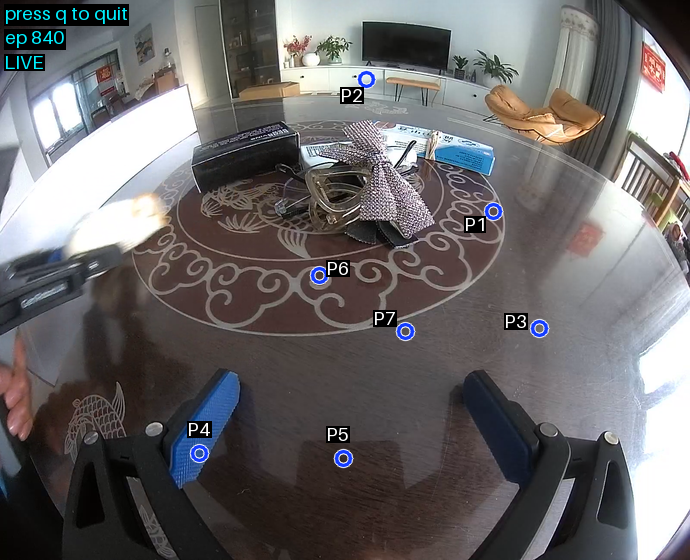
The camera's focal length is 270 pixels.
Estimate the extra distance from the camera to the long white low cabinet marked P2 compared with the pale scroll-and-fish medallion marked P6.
1.872 meters
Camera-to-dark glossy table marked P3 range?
0.136 meters
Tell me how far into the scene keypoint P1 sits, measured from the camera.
0.206 meters
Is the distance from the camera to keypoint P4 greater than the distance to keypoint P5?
no
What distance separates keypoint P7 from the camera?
0.137 meters
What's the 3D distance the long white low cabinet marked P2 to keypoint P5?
2.973 meters
